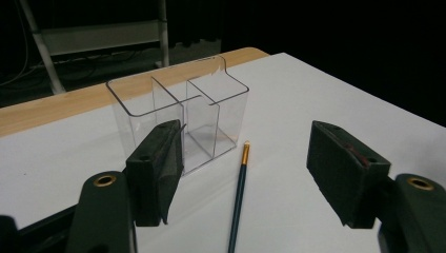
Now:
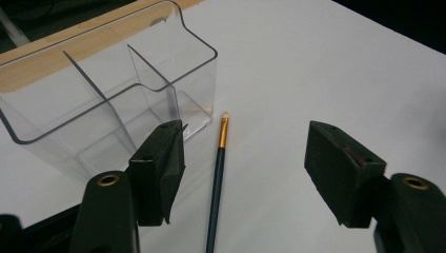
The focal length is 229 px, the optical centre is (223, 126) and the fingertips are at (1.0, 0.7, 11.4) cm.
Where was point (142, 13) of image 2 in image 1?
[200, 63]
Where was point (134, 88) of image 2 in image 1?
[196, 98]
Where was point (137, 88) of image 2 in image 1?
[199, 98]
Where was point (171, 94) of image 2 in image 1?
[216, 110]
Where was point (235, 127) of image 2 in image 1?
[254, 152]
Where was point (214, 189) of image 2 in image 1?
[237, 194]
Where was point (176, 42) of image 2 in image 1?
[218, 83]
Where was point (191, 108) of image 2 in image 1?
[221, 135]
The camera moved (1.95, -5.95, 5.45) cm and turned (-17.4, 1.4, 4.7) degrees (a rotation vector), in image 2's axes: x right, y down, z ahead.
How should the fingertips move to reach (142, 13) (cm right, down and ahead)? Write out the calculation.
In image 1: (200, 63)
Lens distortion: small
Without the rotation = (200, 63) rotated by (17.4, -1.4, -4.7) degrees = (182, -19)
Disparity in x = 182 - 142 = 40 px
Pixels from centre = 182 - 223 = -41 px
Depth = (focal length · move right - pixels from centre · move ahead) / disparity = (229 · 1.95 - (-41) · 5.45) / 40 = (446.55 - (-223.45)) / 40 = 670 / 40 = 16.8 cm
Right of the camera = (x - centre x) · depth / focal length = (142 - 223) · 16.8 / 229 = -5.9 cm
Down from the camera = (y - centre y) · depth / focal length = (13 - 126) · 16.8 / 229 = -8.3 cm
Offset = (right, down, depth) - fingertips = (-5.9, -8.3, 16.8) - (1.0, 0.7, 11.4) = (-6.9, -9.0, 5.4) cm
If I closed now, would that point be between the fingertips? no
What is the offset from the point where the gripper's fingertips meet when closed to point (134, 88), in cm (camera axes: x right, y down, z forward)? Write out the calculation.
In image 1: (196, 98)
Lens distortion: small
Without the rotation = (196, 98) rotated by (17.4, -1.4, -4.7) degrees = (182, 25)
Disparity in y = 25 - 88 = -63 px
Pixels from centre = 25 - 126 = -101 px
Depth = (focal length · move down - pixels from centre · move ahead) / disparity = (229 · (-5.95) - (-101) · 5.45) / (-63) = (-1362.55 - (-550.45)) / (-63) = -812.1 / (-63) = 12.9 cm
Right of the camera = (x - centre x) · depth / focal length = (134 - 223) · 12.9 / 229 = -5.0 cm
Down from the camera = (y - centre y) · depth / focal length = (88 - 126) · 12.9 / 229 = -2.1 cm
Offset = (right, down, depth) - fingertips = (-5.0, -2.1, 12.9) - (1.0, 0.7, 11.4) = (-6.0, -2.8, 1.5) cm
If I closed now, would that point be between the fingertips? no
